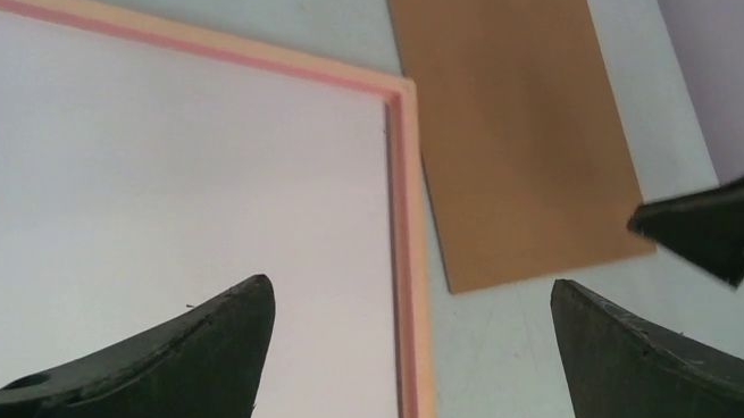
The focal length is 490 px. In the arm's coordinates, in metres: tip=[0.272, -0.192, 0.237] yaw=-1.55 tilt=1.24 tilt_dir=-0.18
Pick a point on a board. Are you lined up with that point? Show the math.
Board: pixel (169, 157)
Spot straight below the gripper: (252, 343)
Error right in the picture: about -0.067 m
Error up in the picture: about 0.123 m
Picture right, in the arm's axes = (cos(yaw), sin(yaw)) = (cos(-1.55), sin(-1.55)) = (0.021, -1.000)
Picture up, in the arm's axes = (-sin(yaw), cos(yaw)) = (1.000, 0.021)
Move = error right * picture right + error up * picture up = -0.067 * (0.021, -1.000) + 0.123 * (1.000, 0.021) = (0.122, 0.070) m
New position = tip + move = (0.272, -0.192) + (0.122, 0.070) = (0.394, -0.122) m
Distance to move = sqrt(0.122^2 + 0.070^2) = 0.141 m
Lined up (within 0.02 m)? 0.141 >= 0.02, so no
